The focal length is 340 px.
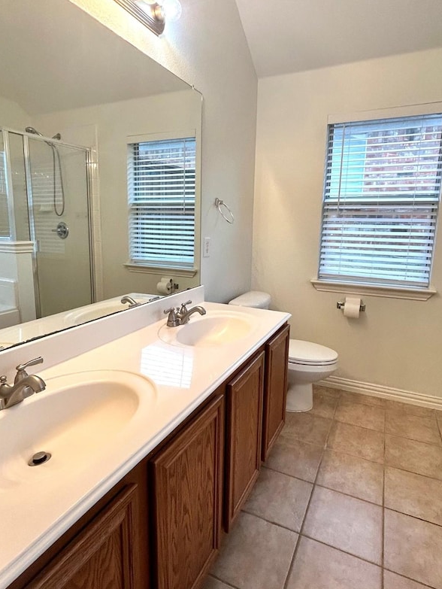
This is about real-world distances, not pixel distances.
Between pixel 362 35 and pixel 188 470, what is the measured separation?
2635 mm

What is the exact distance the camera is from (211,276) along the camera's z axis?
222cm

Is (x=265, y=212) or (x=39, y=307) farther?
(x=265, y=212)

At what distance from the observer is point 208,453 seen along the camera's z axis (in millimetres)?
1095

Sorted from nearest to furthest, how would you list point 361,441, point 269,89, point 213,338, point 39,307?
point 39,307, point 213,338, point 361,441, point 269,89

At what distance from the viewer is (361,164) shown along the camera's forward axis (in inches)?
96.1

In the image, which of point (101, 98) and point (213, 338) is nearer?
point (101, 98)

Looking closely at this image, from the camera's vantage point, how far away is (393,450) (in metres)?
2.07

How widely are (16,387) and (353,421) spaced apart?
84.8 inches

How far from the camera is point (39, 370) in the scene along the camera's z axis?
108 cm

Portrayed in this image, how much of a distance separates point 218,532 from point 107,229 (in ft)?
3.94

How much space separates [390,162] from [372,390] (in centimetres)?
170

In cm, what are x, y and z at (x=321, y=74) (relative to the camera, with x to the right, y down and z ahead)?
(72, -158, 240)

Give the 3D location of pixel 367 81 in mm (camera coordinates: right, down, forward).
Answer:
(1005, -1464, 2294)

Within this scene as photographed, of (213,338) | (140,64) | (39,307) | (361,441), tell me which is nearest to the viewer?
(39,307)

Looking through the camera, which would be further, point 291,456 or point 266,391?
point 291,456

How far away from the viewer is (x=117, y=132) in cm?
137

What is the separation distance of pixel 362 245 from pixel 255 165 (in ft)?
3.44

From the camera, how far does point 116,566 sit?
0.73 meters

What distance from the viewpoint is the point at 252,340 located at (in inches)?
56.2

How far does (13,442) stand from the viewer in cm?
85

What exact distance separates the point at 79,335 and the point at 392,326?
2213mm

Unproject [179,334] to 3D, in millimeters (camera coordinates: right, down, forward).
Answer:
(-192, 182, 1574)
